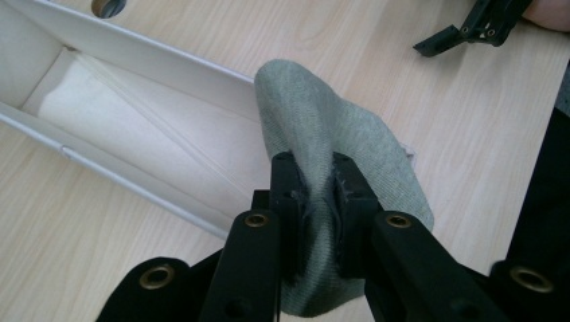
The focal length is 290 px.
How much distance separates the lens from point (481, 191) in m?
0.269

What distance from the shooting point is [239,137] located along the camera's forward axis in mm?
300

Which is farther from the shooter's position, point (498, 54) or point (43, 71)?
point (43, 71)

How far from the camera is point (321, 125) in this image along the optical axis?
0.358 ft

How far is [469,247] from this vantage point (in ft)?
0.847

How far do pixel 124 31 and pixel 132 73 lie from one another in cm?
11.2

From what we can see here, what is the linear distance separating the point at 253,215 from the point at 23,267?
358 millimetres

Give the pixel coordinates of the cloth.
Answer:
[330,134]

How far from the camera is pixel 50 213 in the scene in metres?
0.310

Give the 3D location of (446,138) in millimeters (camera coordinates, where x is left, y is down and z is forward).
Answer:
(-158, -22, 284)

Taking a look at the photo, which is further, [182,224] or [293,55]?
[293,55]

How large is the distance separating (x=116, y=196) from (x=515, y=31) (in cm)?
45.5

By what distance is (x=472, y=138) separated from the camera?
281mm

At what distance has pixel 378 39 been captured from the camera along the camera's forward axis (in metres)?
0.318

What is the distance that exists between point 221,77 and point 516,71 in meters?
0.293

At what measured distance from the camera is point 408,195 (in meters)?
0.119

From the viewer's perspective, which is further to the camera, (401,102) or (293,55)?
(293,55)

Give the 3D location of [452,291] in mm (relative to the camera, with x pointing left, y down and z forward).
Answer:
(-29, 23, 50)
